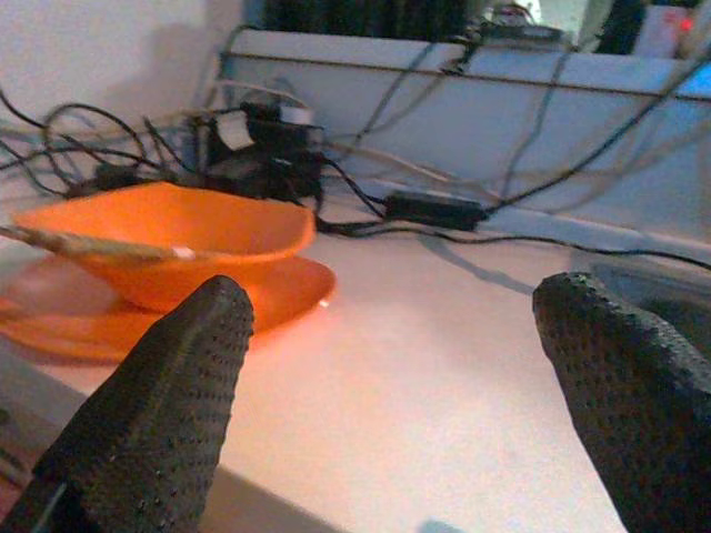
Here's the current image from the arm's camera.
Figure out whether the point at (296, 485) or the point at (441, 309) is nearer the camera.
Closer: the point at (296, 485)

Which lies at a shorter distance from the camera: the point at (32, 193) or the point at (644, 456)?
The point at (644, 456) is closer.

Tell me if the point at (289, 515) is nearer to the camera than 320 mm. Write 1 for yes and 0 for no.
1

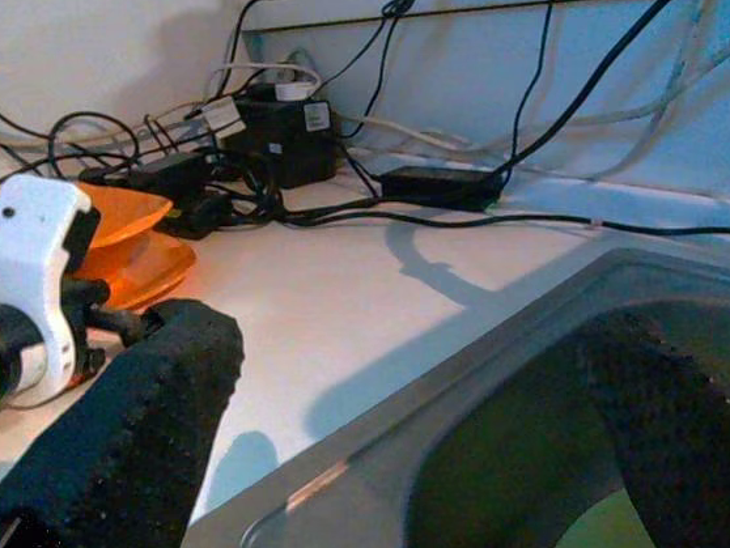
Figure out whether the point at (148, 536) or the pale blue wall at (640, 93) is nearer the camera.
Closer: the point at (148, 536)

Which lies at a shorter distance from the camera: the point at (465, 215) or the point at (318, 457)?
The point at (318, 457) is closer.

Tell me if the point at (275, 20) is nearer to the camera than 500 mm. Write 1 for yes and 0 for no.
0

